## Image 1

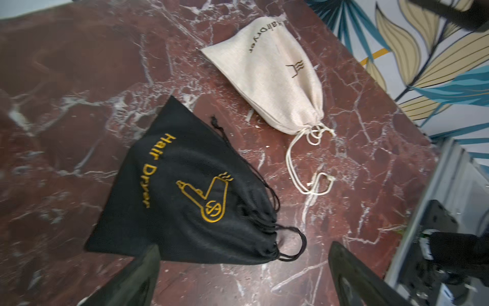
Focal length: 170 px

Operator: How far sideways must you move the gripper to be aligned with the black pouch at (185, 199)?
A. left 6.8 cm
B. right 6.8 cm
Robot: A. left 6.8 cm
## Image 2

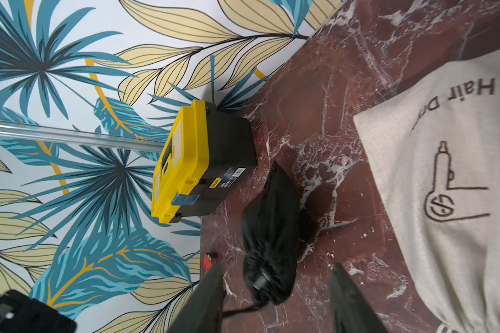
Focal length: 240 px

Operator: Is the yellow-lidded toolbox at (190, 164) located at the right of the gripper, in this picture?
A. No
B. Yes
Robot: A. No
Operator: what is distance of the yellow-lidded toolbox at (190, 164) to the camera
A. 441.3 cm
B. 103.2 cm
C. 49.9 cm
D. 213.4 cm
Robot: C. 49.9 cm
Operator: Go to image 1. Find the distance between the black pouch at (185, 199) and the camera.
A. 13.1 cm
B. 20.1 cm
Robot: B. 20.1 cm
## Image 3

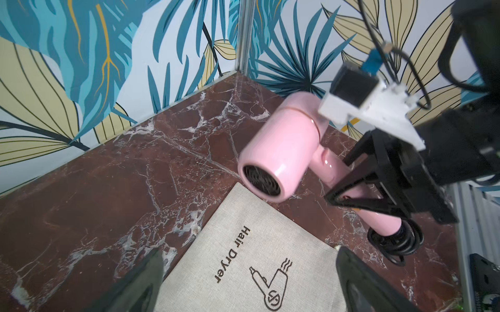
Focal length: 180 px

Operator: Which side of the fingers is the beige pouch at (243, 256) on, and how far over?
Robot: Left 1.1 cm.
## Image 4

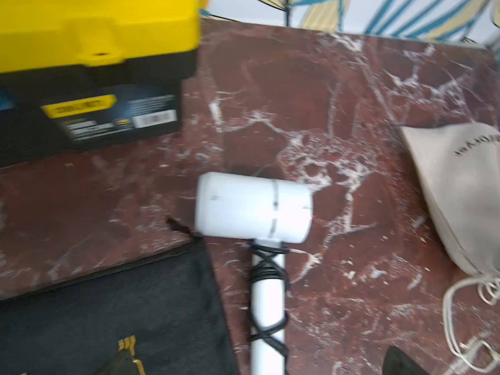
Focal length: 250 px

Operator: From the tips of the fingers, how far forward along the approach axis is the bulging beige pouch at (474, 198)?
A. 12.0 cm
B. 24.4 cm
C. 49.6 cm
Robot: B. 24.4 cm
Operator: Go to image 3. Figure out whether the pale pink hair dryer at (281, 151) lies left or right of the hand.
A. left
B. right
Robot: B. right
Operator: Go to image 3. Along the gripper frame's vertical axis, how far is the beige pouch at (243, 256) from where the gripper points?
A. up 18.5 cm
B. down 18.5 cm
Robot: B. down 18.5 cm
